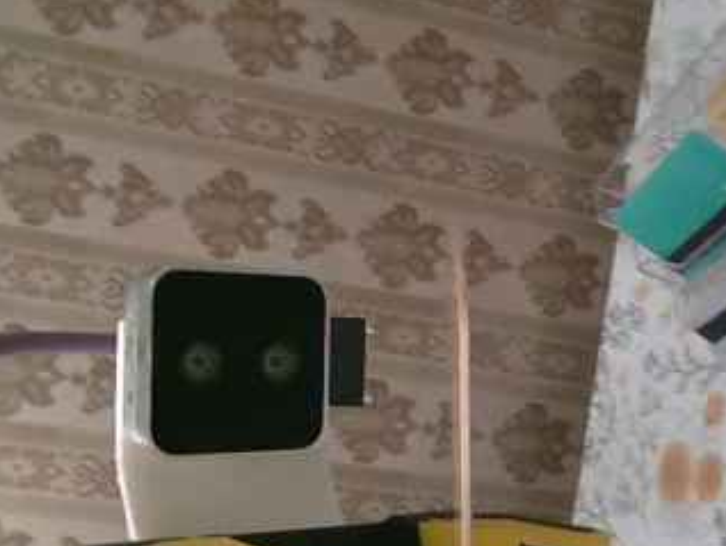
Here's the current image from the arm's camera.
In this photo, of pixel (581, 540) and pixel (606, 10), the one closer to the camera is pixel (581, 540).
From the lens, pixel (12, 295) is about 68.2 cm away.
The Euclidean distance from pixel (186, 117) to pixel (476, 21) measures 24.4 cm.
